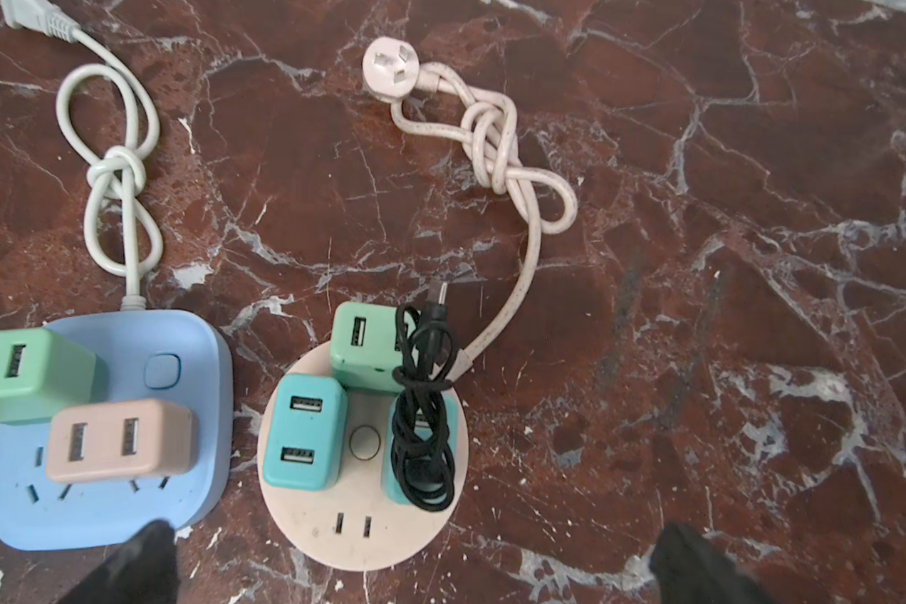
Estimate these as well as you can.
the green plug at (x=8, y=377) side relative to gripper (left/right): Left.
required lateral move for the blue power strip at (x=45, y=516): Left.
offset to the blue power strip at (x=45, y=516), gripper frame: Left 0.156 m, down 0.096 m, forward 0.081 m.
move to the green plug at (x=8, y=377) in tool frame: Left 0.151 m, down 0.029 m, forward 0.086 m.
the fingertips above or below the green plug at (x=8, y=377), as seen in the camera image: Below.
